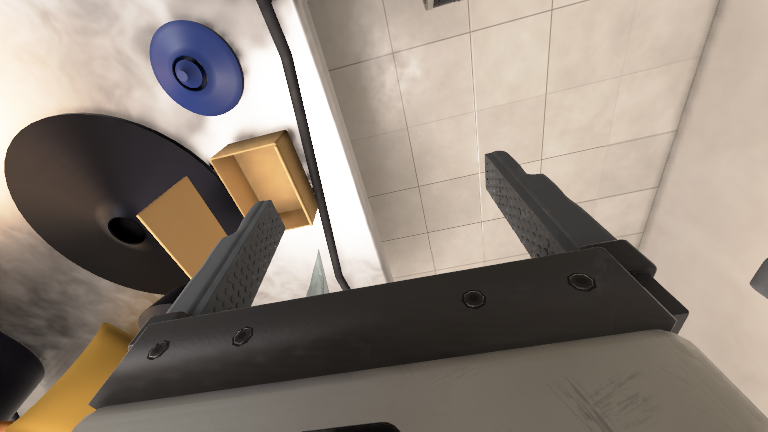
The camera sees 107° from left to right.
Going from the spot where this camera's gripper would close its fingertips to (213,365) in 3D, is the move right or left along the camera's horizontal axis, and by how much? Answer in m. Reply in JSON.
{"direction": "left", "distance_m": 0.032}

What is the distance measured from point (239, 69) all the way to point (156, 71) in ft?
0.347

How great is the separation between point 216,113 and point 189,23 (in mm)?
106

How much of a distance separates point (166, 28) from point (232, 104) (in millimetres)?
104

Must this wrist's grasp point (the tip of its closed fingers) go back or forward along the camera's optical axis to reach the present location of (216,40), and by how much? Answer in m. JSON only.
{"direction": "forward", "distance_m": 0.208}

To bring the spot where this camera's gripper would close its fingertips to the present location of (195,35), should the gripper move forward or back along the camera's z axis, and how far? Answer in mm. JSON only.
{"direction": "forward", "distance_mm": 201}

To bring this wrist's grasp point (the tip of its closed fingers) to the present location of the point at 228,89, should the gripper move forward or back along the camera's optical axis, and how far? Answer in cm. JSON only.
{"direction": "forward", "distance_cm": 23.5}

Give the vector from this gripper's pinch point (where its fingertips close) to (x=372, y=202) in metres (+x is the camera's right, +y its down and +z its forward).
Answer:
(-0.057, -0.058, 1.347)

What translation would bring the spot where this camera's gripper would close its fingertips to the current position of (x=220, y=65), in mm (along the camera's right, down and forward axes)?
(-207, -181, 218)

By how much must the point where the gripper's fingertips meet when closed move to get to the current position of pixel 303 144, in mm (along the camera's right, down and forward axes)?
(-119, -97, 286)

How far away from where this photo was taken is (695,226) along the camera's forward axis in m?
1.329

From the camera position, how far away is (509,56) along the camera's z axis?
44.91 inches

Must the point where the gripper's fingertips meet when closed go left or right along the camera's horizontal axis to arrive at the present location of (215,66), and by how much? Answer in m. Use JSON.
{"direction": "left", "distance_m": 0.212}

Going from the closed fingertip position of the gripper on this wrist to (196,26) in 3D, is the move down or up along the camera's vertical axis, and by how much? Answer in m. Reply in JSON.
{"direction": "up", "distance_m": 0.219}

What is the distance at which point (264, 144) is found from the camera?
39.0cm

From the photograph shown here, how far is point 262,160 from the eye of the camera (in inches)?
18.11

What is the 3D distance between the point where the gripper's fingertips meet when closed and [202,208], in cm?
32.3

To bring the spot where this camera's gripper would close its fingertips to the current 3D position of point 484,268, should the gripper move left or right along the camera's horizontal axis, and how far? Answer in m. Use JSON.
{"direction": "right", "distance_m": 0.026}

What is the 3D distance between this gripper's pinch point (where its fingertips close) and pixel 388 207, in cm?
136.6

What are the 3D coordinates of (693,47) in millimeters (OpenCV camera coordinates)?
(1218, -663, 1136)
